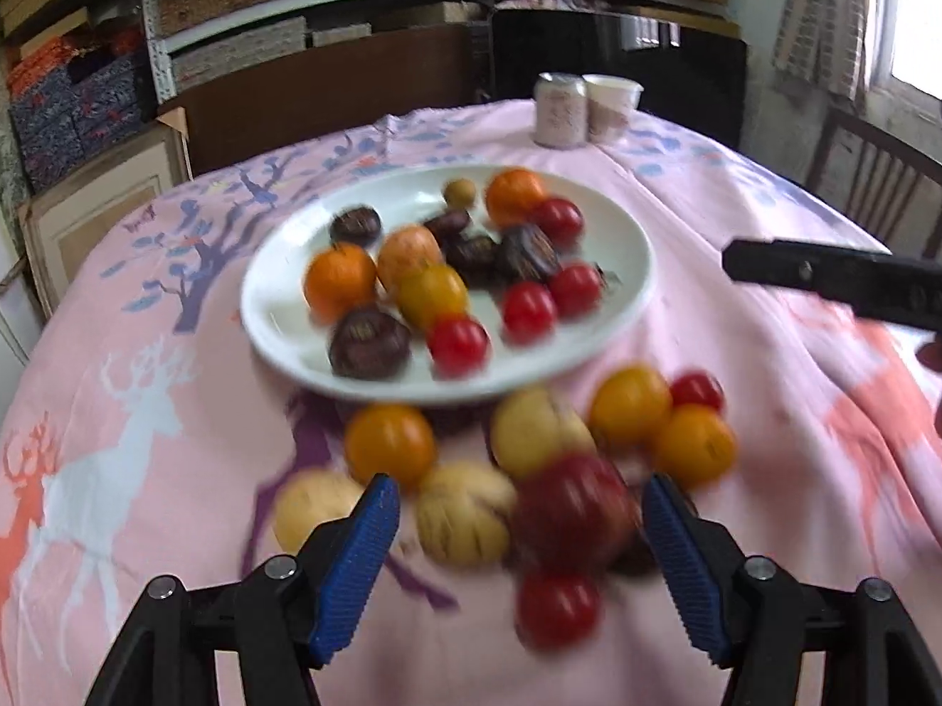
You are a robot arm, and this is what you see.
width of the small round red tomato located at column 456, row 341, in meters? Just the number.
0.028
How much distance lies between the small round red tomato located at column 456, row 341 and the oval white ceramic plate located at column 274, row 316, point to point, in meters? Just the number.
0.122
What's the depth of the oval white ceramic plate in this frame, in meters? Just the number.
0.230
